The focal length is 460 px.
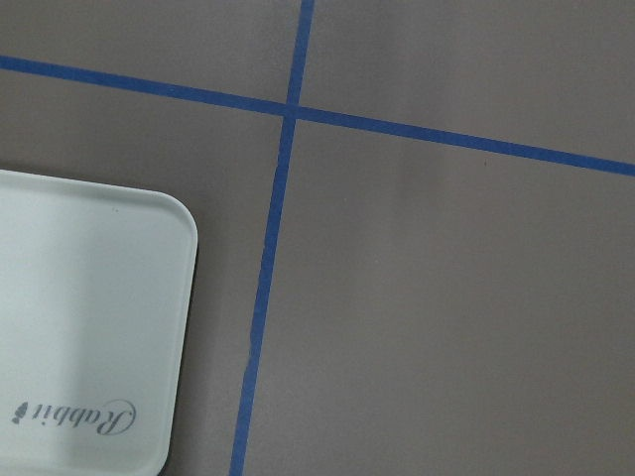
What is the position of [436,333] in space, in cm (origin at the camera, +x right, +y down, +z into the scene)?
(9.6, 7.9, 37.2)

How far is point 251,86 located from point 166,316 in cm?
19.1

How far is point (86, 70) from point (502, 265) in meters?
0.362

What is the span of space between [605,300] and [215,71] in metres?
0.372

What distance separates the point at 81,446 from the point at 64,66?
0.288 m

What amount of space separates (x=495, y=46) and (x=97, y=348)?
397 mm

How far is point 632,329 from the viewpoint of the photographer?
387mm

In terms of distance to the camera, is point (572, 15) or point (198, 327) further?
point (572, 15)

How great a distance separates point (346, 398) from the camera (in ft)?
1.199

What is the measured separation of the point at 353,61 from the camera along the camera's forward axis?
36.7 cm

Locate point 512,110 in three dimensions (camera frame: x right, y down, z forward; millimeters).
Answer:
(161, -104, 378)

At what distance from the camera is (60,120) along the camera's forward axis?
34.6 cm

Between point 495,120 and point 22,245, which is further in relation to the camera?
point 495,120

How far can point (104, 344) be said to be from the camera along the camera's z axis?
0.347 m

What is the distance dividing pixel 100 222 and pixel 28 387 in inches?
5.29

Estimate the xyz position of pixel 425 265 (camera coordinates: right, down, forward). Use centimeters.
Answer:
(8.7, 2.4, 37.2)

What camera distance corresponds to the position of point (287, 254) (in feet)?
1.186

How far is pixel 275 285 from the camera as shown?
1.183ft

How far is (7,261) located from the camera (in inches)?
13.41

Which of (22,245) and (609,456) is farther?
(609,456)

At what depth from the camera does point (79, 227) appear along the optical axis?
345 millimetres
